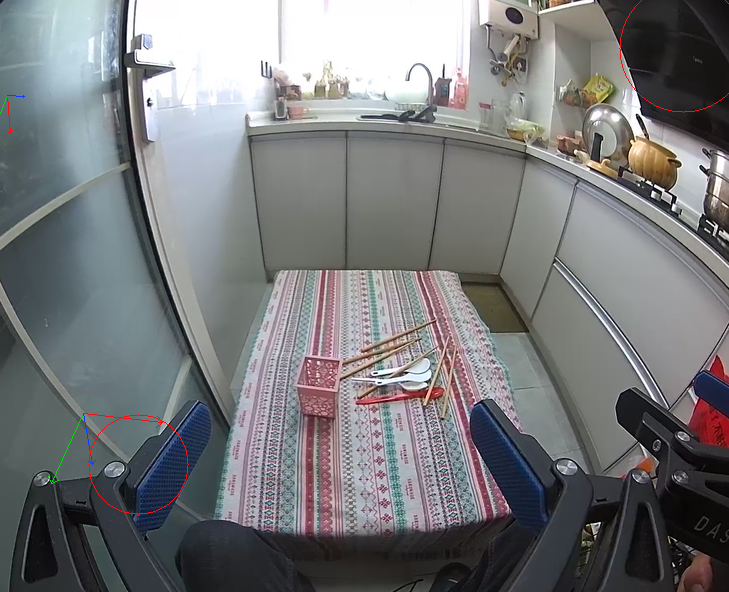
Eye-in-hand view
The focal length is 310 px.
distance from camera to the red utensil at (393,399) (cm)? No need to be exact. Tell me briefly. Approximately 62 cm.
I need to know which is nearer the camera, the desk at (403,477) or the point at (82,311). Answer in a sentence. The point at (82,311) is closer to the camera.
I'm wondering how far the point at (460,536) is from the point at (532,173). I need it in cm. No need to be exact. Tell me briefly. roughly 136 cm
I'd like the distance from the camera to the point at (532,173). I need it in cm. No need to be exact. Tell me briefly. 115 cm, roughly.
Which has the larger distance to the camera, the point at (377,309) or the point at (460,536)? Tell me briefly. the point at (377,309)
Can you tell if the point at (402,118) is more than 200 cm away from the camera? No
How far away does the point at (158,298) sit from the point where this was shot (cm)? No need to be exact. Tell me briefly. Somewhere near 42 cm.
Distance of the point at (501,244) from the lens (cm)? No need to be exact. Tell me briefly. Somewhere near 145 cm.
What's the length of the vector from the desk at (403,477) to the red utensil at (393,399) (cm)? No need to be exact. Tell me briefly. approx 17 cm
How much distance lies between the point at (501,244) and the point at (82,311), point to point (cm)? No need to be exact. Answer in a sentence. My estimate is 160 cm.
